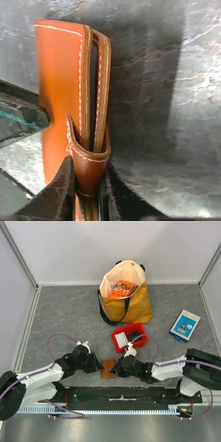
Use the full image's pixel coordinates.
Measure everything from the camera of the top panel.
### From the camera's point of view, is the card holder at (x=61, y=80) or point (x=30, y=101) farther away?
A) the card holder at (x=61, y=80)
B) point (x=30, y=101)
B)

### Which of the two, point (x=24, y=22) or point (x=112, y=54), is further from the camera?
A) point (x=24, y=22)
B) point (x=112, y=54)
A)

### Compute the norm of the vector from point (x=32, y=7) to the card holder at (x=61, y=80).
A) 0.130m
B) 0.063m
B)

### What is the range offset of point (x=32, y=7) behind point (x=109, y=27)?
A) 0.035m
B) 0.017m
A)

